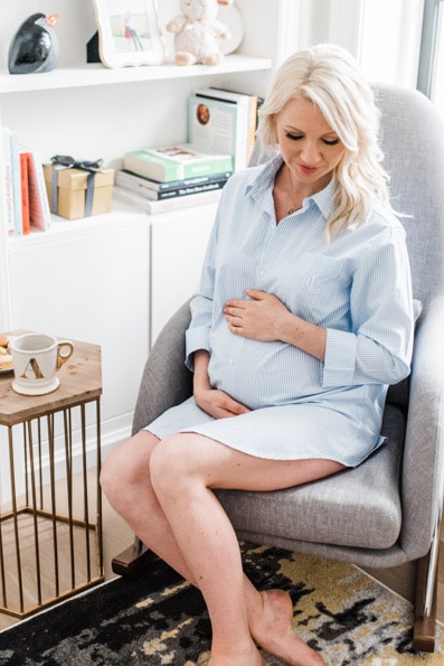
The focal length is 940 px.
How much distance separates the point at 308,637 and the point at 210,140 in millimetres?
1372

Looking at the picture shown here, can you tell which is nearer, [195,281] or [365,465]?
[365,465]

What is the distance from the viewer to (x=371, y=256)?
1.75 meters

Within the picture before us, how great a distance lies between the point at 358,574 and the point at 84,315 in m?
0.92

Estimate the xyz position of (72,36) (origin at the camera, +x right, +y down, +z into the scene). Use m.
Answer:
(-0.38, -0.75, 2.37)

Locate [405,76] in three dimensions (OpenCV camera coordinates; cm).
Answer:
(53, -74, 272)

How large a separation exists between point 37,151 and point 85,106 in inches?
9.0

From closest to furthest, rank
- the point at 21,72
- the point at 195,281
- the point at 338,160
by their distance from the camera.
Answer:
the point at 338,160 → the point at 21,72 → the point at 195,281

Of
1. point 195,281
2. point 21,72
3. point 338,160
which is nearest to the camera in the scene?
point 338,160

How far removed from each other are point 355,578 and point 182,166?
1.11 metres

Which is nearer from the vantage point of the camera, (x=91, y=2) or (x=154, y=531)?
(x=154, y=531)

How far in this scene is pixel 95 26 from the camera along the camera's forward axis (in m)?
2.40

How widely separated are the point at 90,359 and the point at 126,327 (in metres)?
0.42

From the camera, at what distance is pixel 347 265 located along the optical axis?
177 centimetres

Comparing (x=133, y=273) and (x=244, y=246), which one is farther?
(x=133, y=273)

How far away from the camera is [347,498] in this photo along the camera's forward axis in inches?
66.8

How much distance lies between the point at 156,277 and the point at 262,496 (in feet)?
2.96

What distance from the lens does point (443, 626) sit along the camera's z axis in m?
2.00

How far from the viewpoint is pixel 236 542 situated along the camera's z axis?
5.69ft

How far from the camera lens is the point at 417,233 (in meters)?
2.10

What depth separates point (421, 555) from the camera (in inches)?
68.6

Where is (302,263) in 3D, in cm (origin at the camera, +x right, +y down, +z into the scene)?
(15, -13, 181)

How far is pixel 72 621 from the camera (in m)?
1.99
